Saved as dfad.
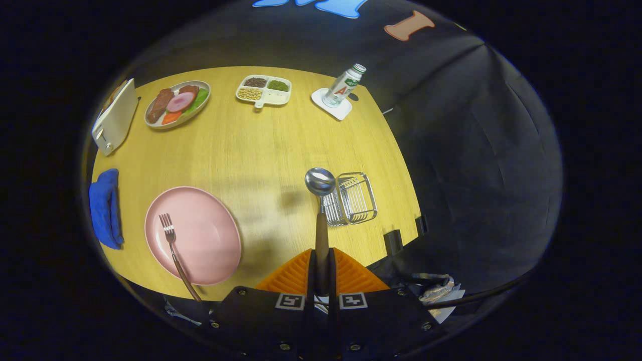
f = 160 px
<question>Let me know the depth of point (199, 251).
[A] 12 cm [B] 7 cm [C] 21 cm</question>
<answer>C</answer>
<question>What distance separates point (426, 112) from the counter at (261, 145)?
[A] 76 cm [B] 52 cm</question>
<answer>A</answer>
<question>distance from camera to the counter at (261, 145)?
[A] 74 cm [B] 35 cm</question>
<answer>B</answer>
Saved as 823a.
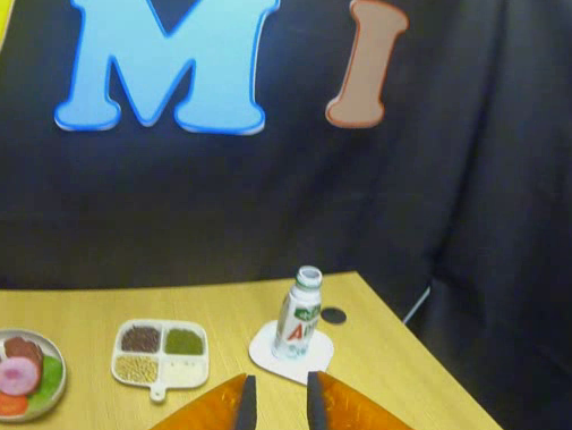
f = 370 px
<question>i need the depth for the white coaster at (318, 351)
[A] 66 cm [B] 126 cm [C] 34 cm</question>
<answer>A</answer>
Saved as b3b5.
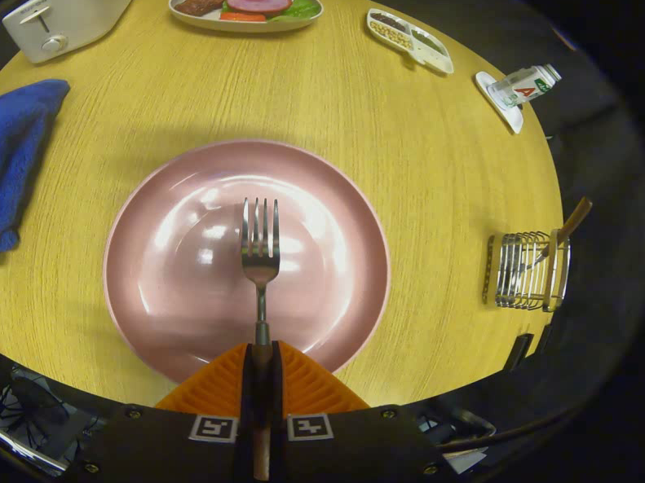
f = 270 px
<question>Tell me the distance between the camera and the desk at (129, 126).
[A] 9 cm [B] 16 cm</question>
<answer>B</answer>
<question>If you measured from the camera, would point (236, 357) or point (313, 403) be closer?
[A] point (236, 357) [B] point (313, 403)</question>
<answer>B</answer>
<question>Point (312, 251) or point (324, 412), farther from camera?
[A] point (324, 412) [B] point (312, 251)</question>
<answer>B</answer>
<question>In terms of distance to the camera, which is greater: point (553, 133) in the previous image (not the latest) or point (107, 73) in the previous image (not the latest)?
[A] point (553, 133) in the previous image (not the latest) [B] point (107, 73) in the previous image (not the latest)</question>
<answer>A</answer>
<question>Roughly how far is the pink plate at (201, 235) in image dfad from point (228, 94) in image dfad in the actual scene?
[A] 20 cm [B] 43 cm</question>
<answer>B</answer>
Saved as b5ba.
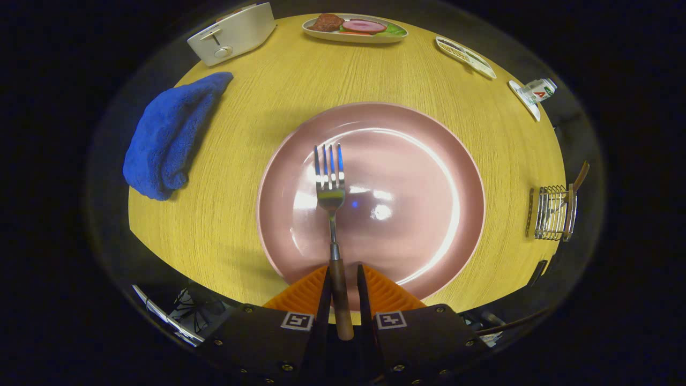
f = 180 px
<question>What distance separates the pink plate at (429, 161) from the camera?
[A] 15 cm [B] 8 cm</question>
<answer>A</answer>
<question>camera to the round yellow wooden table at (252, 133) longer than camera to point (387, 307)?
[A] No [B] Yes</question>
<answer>B</answer>
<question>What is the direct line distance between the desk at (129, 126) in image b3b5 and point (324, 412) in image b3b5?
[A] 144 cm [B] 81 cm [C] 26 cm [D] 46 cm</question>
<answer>C</answer>
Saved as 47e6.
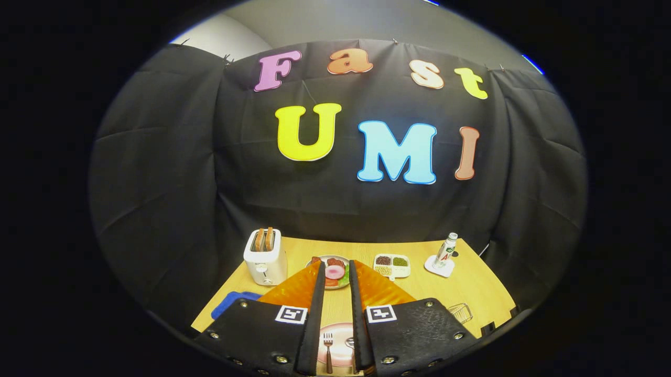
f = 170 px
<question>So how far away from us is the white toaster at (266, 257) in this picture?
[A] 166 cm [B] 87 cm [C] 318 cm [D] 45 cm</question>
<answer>D</answer>
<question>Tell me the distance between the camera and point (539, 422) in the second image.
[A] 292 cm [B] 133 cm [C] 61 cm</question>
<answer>C</answer>
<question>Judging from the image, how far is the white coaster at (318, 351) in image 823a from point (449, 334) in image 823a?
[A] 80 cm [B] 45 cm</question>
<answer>B</answer>
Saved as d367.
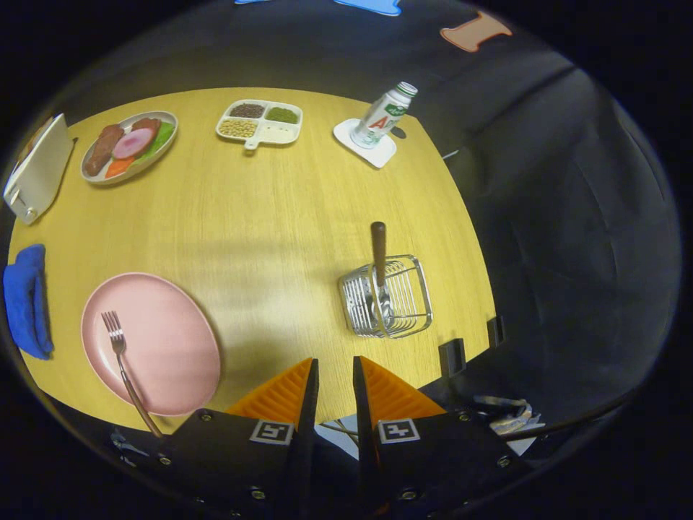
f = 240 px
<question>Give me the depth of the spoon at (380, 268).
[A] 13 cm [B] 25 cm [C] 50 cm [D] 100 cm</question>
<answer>B</answer>
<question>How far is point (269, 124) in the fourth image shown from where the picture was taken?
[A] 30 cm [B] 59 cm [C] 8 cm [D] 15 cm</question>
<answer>D</answer>
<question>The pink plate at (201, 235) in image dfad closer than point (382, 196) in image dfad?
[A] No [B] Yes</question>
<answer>B</answer>
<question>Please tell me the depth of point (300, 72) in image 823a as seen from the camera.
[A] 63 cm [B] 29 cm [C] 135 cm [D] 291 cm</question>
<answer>A</answer>
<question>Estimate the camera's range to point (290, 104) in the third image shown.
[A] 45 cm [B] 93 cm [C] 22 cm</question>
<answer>C</answer>
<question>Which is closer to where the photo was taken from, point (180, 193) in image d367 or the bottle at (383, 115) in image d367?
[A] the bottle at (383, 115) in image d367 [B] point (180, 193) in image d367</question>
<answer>B</answer>
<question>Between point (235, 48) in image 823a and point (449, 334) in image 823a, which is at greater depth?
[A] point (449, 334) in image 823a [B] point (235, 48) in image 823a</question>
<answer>A</answer>
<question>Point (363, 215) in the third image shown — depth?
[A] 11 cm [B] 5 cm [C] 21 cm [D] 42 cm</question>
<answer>C</answer>
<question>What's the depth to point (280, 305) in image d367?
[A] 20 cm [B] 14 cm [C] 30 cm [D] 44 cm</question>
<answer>C</answer>
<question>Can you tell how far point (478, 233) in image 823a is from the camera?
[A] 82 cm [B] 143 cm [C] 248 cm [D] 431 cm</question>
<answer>A</answer>
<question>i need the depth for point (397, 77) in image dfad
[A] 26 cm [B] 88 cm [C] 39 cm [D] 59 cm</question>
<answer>D</answer>
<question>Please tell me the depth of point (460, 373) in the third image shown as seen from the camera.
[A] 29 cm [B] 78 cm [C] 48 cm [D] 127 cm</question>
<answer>A</answer>
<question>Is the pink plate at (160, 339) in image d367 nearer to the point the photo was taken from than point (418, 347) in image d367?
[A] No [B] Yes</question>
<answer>B</answer>
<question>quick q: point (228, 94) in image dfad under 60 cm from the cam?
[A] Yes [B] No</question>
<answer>A</answer>
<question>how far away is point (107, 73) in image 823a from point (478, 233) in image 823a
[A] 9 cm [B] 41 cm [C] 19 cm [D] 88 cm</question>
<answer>D</answer>
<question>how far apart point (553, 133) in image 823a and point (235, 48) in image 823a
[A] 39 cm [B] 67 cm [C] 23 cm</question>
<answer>B</answer>
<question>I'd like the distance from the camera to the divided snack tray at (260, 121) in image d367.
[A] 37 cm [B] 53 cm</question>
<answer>A</answer>
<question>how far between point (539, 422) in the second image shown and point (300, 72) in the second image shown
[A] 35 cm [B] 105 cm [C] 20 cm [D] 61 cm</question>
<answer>B</answer>
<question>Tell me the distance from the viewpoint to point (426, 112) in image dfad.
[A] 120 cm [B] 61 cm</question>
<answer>B</answer>
